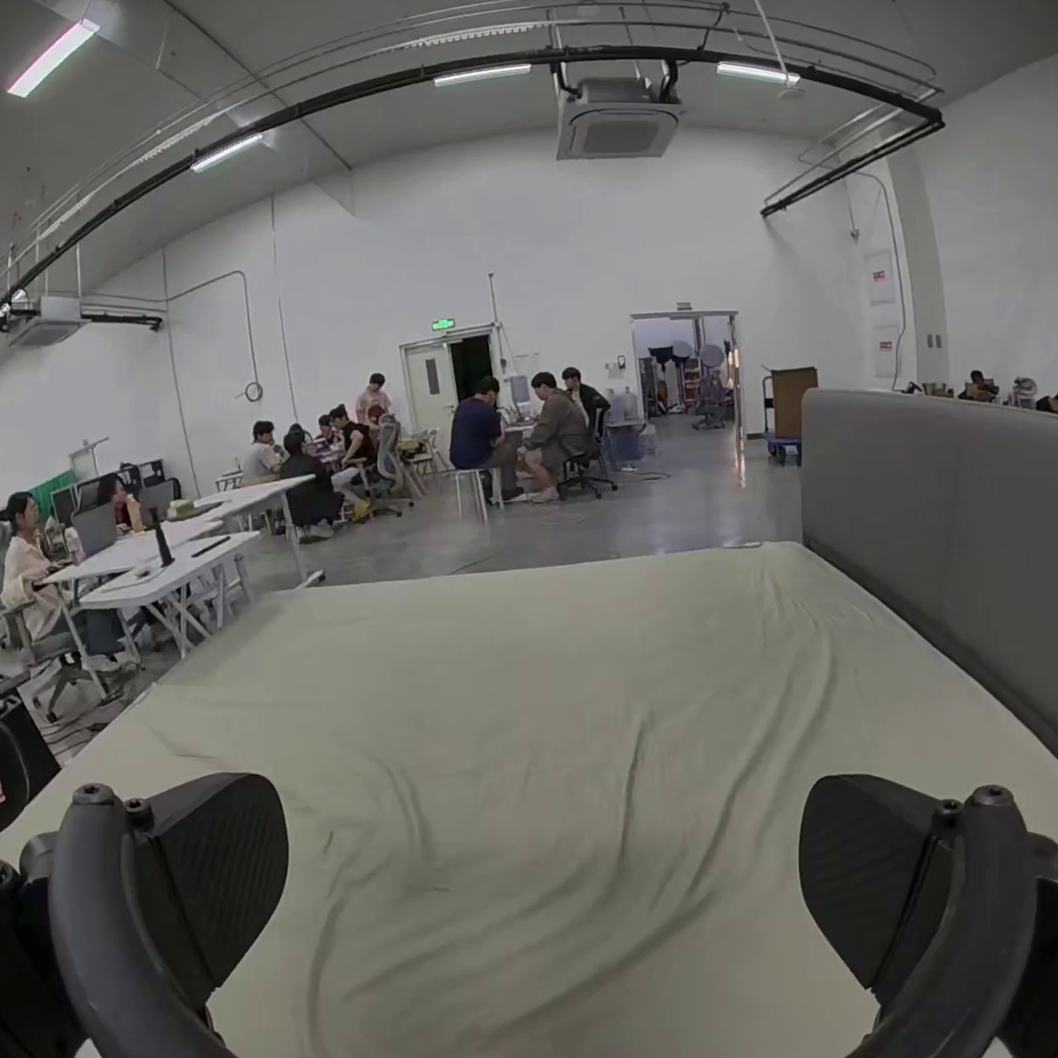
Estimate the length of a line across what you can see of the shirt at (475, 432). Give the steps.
Physical size ≈ 61.9 cm
Edges: (473, 468), (478, 398)
Size in the image = √((478 - 473)² + (468 - 398)²) = 70 px
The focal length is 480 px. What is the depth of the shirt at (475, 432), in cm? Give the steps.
Distance from the camera = focal length · physical size / size in the image = 480 · 61.9 / 70 = 424.5 cm
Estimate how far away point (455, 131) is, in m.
5.20
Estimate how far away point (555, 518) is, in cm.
409.1
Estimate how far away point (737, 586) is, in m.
1.23
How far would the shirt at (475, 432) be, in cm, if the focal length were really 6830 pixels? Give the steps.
Distance from the camera = focal length · physical size / size in the image = 6830 · 61.9 / 70 = 6039.7 cm
